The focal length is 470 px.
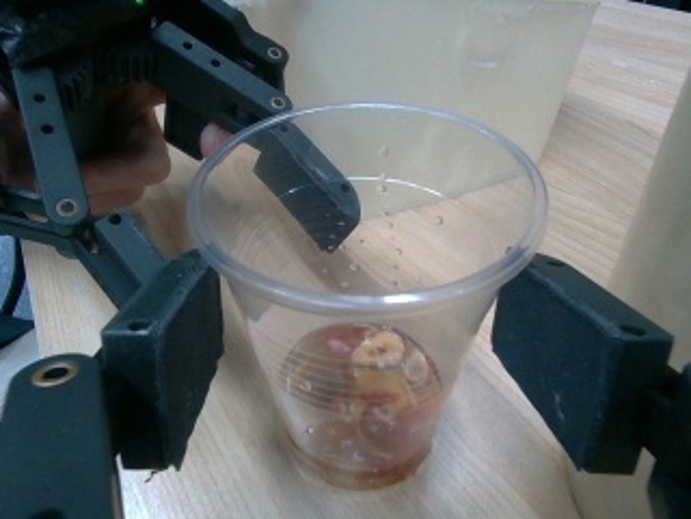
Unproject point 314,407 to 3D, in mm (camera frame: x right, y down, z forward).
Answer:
(-7, 30, 95)

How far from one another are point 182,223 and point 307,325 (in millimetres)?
182

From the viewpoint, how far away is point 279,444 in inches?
5.95

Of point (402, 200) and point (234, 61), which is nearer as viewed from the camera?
point (402, 200)

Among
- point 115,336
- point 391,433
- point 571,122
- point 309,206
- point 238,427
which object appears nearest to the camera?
point 115,336

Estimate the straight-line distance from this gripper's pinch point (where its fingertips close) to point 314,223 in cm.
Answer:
2.8

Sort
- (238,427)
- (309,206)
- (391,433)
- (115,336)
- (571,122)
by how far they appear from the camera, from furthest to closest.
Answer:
(571,122)
(238,427)
(309,206)
(391,433)
(115,336)

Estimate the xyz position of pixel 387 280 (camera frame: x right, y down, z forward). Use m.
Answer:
(0.013, 0.006, 0.145)

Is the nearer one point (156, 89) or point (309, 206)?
point (309, 206)

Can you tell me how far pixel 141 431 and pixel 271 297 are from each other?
0.028m

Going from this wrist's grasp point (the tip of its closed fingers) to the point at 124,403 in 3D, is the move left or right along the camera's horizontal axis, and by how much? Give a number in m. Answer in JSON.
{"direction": "left", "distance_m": 0.033}

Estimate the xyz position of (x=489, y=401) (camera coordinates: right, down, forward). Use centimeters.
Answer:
(4.8, 4.8, 16.3)

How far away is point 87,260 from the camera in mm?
116

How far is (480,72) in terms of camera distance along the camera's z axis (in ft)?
0.699

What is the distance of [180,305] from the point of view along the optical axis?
0.236ft

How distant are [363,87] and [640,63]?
30.1 cm

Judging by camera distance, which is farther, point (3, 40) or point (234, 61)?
point (234, 61)

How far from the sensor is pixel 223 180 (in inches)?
3.84

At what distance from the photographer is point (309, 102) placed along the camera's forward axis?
0.663 feet

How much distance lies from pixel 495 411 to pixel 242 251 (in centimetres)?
10.7

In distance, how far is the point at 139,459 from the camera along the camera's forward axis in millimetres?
69

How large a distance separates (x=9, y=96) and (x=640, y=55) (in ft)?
1.460

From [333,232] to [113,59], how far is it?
0.285 ft

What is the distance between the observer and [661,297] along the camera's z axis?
10.0cm

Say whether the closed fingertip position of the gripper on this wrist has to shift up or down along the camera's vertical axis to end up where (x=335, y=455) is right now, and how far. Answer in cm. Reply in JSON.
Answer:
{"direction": "down", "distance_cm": 4.4}

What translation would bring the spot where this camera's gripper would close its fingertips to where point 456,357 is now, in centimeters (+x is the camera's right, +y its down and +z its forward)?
(2.0, 1.0, -2.2)

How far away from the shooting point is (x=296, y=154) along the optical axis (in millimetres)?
118
